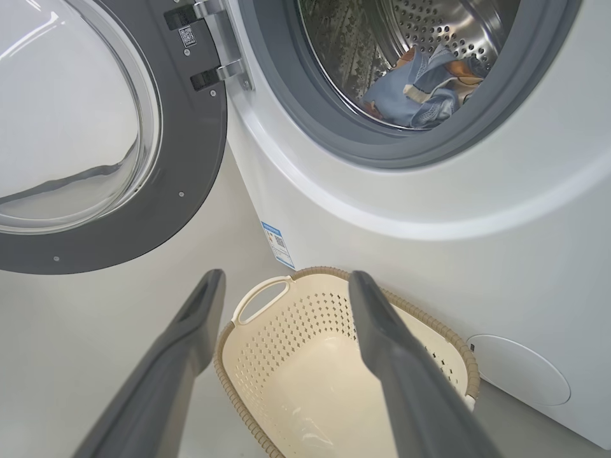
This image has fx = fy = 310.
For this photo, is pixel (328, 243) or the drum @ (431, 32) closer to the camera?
pixel (328, 243)
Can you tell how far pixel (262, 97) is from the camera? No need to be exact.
46 centimeters
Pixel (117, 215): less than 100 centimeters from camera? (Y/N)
Y
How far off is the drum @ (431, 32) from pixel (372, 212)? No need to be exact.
42 centimeters
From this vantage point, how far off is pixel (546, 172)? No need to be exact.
25 centimeters
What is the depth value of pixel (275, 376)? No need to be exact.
51 centimeters
